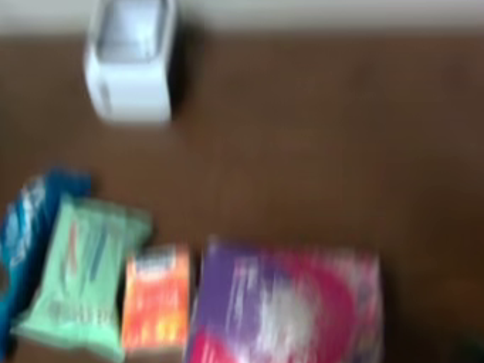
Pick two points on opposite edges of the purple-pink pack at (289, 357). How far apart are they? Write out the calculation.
True size ≈ 11.4 cm
Edges: (187, 352), (379, 362)
Size in the image = √((379 − 187)² + (362 − 352)²) = 192 px
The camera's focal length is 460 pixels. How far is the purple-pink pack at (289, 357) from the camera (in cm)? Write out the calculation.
Distance = focal length × true size ÷ size in the image = 460 × 11.4 ÷ 192 = 27.3 cm
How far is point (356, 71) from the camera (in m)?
0.47
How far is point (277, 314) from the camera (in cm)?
28.6
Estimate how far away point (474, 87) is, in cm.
43.3
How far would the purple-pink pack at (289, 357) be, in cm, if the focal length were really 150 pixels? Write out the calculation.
Distance = focal length × true size ÷ size in the image = 150 × 11.4 ÷ 192 = 8.9 cm
